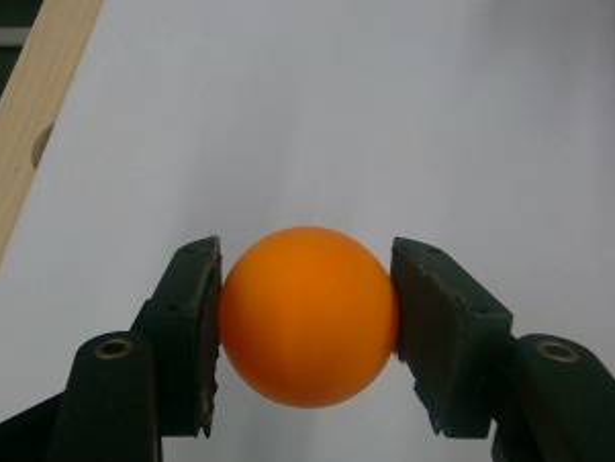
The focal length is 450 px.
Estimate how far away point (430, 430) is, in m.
0.218
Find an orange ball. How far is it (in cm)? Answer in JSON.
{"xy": [307, 301], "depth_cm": 7.9}
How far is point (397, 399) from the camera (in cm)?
22.7
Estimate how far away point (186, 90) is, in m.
0.337
